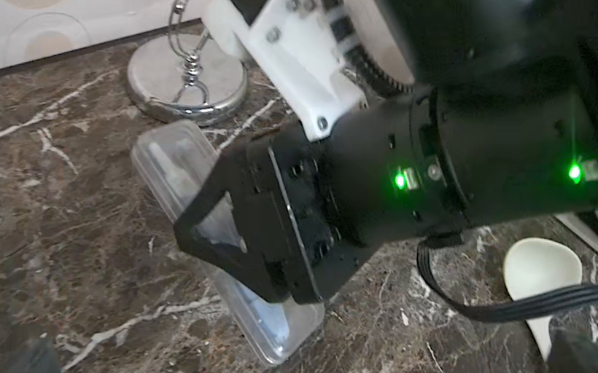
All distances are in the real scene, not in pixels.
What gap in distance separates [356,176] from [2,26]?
1.715 ft

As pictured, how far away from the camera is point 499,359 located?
18.51 inches

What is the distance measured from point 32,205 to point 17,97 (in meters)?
0.139

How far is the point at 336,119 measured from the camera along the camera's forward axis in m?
0.214

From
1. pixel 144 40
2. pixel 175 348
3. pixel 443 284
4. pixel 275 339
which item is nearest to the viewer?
pixel 275 339

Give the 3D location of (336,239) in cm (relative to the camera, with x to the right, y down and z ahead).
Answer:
(1.6, 1.9, 21.4)

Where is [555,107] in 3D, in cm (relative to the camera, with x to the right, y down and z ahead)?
(7.9, -2.3, 14.9)

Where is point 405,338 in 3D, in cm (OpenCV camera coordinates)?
(9.4, 12.0, 46.1)

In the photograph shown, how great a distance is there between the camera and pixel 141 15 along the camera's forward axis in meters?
0.652

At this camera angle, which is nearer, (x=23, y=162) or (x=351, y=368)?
(x=351, y=368)

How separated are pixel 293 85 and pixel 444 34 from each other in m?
0.087

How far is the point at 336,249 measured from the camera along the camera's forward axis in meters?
0.213

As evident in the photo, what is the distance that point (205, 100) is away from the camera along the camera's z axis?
556 millimetres

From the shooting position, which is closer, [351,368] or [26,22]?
[351,368]

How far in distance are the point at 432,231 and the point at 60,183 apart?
389 millimetres

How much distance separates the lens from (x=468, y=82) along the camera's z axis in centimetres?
14.9

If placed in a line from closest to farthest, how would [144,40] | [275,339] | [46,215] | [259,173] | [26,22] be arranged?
1. [259,173]
2. [275,339]
3. [46,215]
4. [26,22]
5. [144,40]

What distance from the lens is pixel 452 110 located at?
17.1 cm

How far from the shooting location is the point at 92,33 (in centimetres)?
61.9

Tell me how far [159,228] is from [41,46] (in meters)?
0.294

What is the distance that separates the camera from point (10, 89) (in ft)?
1.712

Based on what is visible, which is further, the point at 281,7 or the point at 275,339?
the point at 275,339
